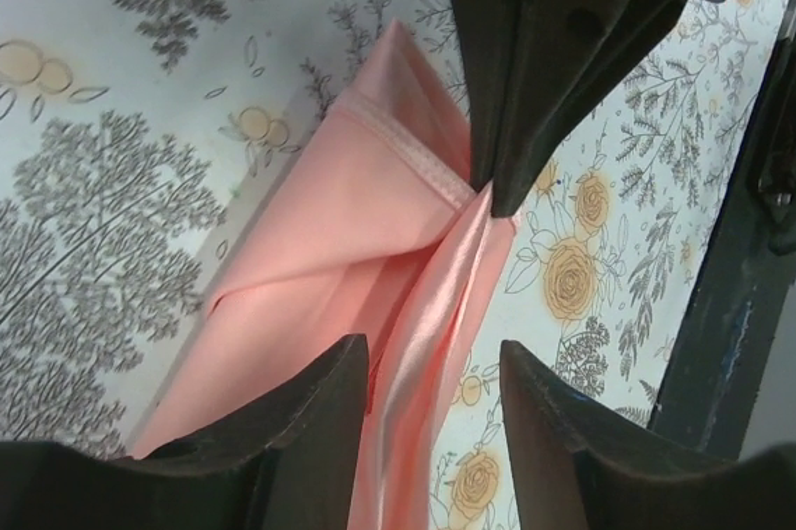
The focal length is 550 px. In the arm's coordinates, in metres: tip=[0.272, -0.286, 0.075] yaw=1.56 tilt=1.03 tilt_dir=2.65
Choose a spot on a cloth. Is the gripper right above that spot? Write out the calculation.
Cloth: pixel (384, 168)
Where the gripper would land: (392, 343)
Error right in the image ≈ -0.002 m
Error up in the image ≈ 0.052 m
Image right, in the arm's axes = (cos(yaw), sin(yaw)) = (cos(1.56), sin(1.56)) = (0.011, 1.000)
Image up, in the arm's axes = (-sin(yaw), cos(yaw)) = (-1.000, 0.011)
Move = error right × image right + error up × image up = -0.002 × (0.011, 1.000) + 0.052 × (-1.000, 0.011) = (-0.052, -0.001) m
New position = tip + move = (0.272, -0.286) + (-0.052, -0.001) = (0.220, -0.287) m
Distance to move = √((-0.052)² + (-0.001)²) = 0.052 m
Lined up (within 0.02 m)? 0.052 ≥ 0.02, so no
